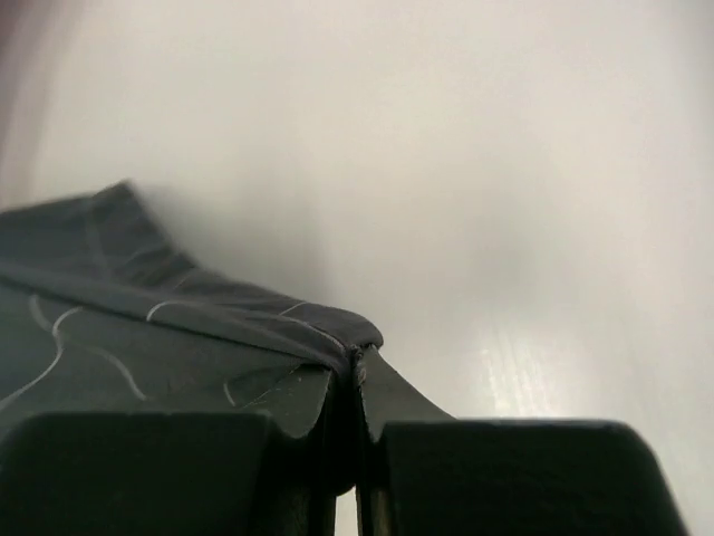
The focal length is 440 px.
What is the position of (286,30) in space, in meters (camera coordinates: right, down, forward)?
(-0.072, -0.246, 0.444)

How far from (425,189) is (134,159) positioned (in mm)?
295

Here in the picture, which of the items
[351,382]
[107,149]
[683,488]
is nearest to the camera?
[351,382]

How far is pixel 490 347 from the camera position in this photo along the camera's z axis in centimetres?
35.6

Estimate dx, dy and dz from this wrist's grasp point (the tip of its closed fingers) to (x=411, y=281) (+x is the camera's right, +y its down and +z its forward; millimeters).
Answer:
(50, -11, 227)

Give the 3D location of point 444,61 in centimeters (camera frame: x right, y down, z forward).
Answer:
(8.3, -19.9, 41.2)

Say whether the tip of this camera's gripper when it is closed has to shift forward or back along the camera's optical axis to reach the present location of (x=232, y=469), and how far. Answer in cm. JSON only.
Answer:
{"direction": "back", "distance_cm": 11.8}

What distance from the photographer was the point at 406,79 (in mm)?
414

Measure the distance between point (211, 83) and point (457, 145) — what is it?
0.258 meters

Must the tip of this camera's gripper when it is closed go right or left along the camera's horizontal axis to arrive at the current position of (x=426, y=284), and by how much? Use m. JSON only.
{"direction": "right", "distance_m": 0.063}

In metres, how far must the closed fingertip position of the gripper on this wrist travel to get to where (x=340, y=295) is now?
0.234

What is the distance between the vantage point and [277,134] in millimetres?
422

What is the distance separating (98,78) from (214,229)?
22.8cm

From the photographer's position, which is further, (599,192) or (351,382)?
(599,192)

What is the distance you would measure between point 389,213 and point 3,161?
0.418 meters

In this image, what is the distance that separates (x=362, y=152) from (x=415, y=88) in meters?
0.080

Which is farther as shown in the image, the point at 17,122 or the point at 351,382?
the point at 17,122

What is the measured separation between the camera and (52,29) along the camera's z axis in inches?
19.00

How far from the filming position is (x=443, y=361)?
0.359m

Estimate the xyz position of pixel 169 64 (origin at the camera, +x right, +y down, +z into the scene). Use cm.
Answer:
(-19.8, -21.9, 45.6)

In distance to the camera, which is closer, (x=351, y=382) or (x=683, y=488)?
(x=351, y=382)

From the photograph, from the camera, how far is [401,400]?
85mm

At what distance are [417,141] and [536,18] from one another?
0.539ft

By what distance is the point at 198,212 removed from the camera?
0.419 meters

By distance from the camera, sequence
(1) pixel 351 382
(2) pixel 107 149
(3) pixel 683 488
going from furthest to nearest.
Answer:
(2) pixel 107 149
(3) pixel 683 488
(1) pixel 351 382

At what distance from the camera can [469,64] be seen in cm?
40.8

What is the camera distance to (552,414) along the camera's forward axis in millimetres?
341
